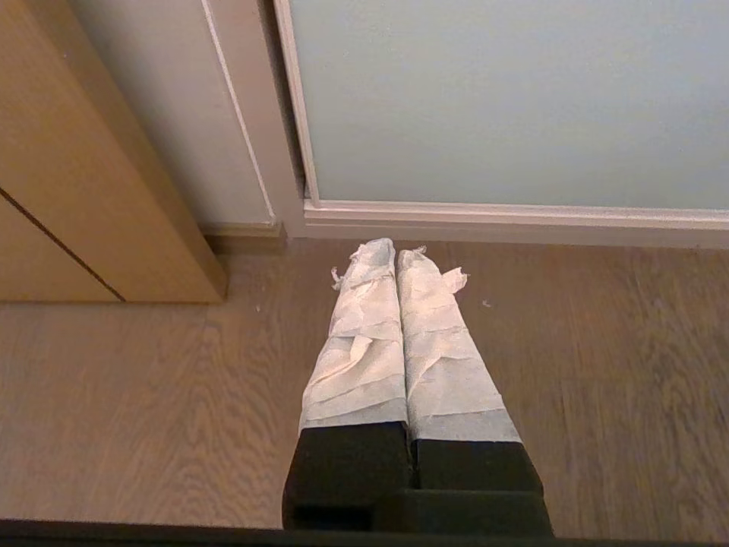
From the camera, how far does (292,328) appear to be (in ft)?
2.444

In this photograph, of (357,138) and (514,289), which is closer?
(357,138)

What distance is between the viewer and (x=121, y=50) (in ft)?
1.526

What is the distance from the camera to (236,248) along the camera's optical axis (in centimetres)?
79.1

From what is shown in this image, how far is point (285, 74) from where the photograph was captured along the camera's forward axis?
1.797ft

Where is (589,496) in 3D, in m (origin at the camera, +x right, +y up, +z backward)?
(0.292, -0.290, -0.644)

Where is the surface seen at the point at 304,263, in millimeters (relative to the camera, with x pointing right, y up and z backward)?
(-98, 16, -795)

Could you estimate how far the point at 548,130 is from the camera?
0.612 meters

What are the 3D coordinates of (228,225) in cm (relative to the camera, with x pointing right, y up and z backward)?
(-20.9, 7.4, -75.3)

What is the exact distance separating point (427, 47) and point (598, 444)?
1.812ft

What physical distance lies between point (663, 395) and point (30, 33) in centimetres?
82.0

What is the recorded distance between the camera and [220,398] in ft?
2.288

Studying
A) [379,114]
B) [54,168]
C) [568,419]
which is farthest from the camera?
[568,419]

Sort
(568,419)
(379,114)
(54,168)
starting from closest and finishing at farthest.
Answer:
(54,168), (379,114), (568,419)

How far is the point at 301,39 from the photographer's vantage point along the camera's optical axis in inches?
19.34

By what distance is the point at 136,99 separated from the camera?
52.1 centimetres

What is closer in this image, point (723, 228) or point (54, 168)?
point (54, 168)

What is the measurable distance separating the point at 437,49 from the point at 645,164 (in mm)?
351

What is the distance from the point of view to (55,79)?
1.173 ft

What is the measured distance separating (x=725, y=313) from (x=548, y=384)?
0.990ft

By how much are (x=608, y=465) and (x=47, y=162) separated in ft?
2.451

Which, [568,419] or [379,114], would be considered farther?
[568,419]

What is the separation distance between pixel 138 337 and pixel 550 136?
2.116 ft
